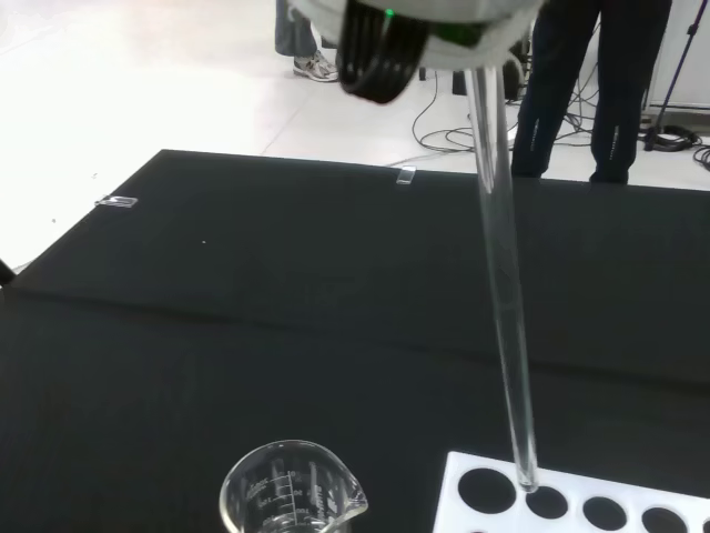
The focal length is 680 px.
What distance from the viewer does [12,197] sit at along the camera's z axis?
7.866 ft

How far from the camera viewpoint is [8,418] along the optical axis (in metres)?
0.530

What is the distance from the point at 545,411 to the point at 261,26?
12.886ft

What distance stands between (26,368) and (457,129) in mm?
2503

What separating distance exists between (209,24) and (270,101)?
51.09 inches

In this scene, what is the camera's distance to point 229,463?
1.594ft

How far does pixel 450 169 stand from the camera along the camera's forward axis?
2.572m

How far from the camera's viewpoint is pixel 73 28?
409.0 cm

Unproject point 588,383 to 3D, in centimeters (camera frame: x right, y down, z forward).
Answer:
(18.2, 9.2, 53.8)

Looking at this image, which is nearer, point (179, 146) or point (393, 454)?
point (393, 454)

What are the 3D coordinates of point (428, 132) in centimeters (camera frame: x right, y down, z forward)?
(29.8, -57.1, 286.2)

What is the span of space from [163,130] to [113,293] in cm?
234.5

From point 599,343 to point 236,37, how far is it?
3.693 m

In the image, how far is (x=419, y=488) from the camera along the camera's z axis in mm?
463

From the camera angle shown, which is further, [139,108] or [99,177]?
[139,108]

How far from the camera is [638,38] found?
63.81 inches

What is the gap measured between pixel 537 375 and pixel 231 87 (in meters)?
2.963

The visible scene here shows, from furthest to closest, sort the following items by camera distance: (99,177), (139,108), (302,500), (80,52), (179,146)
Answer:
(80,52) > (139,108) > (179,146) > (99,177) > (302,500)

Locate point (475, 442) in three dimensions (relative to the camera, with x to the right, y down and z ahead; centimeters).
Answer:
(8.5, 12.7, 49.4)

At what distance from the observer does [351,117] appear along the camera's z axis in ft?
9.703

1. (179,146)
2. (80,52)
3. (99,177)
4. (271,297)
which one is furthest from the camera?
(80,52)

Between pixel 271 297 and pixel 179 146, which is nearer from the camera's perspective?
pixel 271 297

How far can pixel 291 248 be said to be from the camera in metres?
0.715
